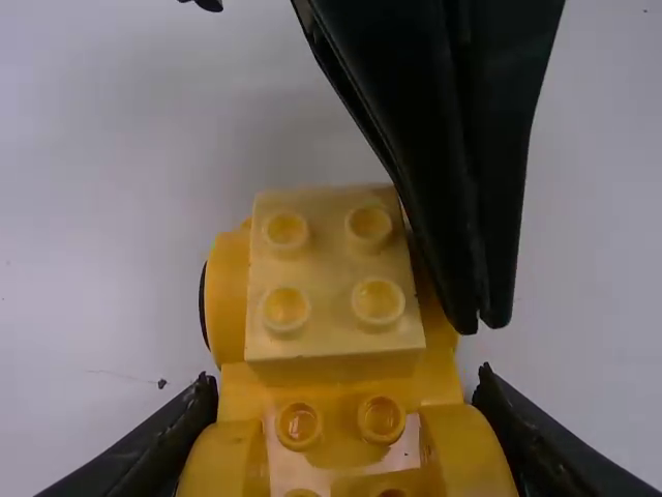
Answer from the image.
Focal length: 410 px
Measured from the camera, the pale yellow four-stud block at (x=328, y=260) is eight centimetres away.
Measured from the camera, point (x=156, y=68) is nineteen centimetres away.
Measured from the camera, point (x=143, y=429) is seven centimetres away.
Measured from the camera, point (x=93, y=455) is ten centimetres away.
